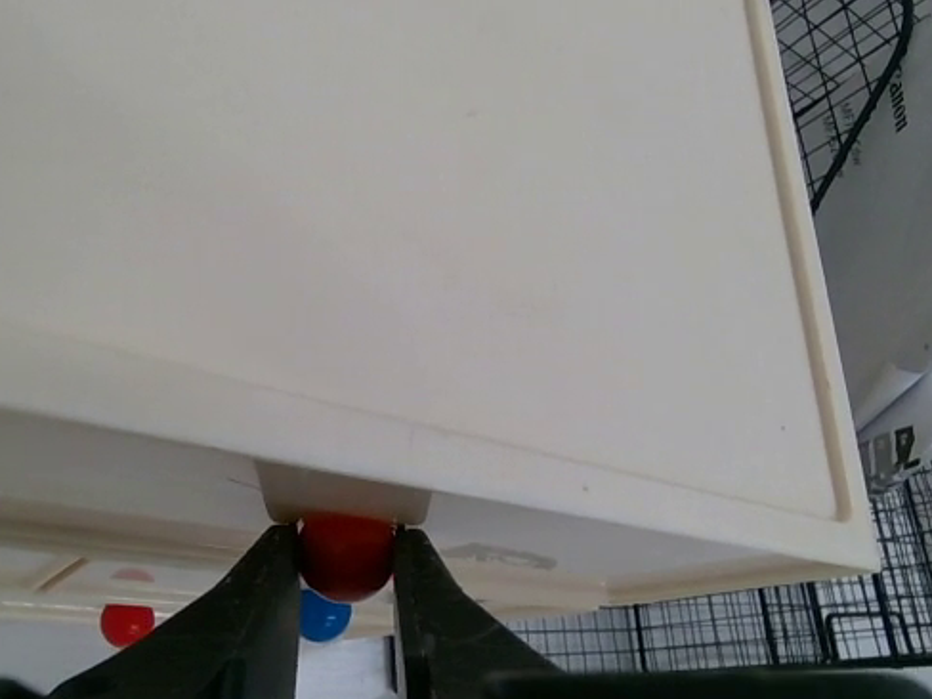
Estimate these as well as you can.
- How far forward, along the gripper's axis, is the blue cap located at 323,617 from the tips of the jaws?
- 0.020 meters
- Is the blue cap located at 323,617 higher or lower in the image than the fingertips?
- lower
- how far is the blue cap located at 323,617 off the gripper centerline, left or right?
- 0.009 meters left
